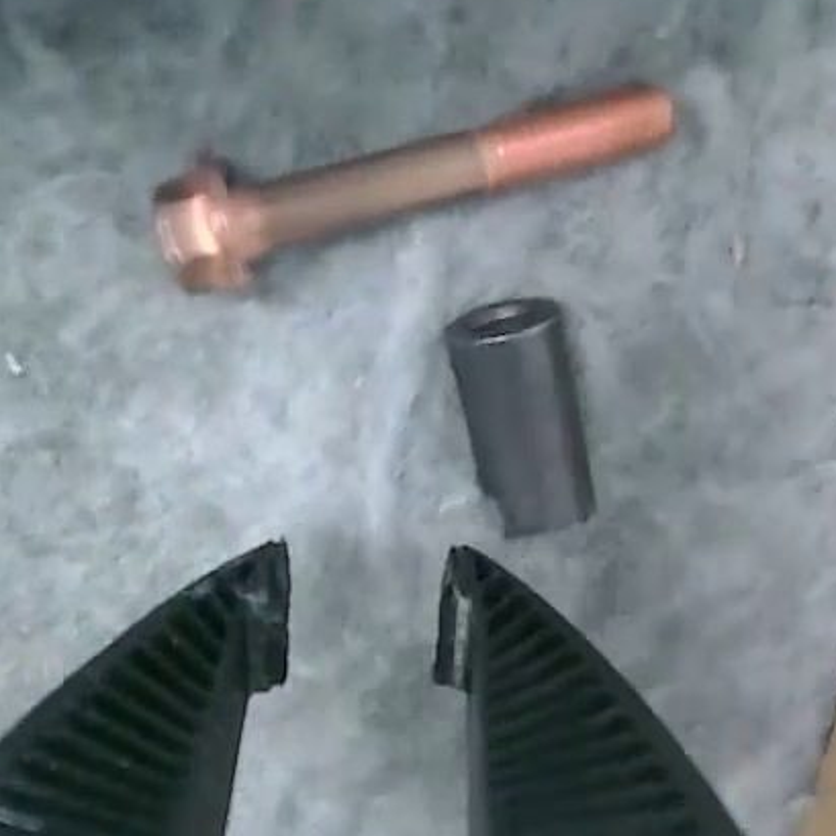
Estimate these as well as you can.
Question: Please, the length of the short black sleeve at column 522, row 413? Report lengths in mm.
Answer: 39 mm

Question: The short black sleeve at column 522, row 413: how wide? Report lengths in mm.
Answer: 18 mm

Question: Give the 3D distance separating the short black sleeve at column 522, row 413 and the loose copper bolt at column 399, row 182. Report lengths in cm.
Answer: 4.0 cm

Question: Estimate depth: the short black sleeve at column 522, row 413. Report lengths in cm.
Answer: 14.5 cm

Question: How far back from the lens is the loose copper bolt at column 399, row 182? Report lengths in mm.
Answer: 133 mm

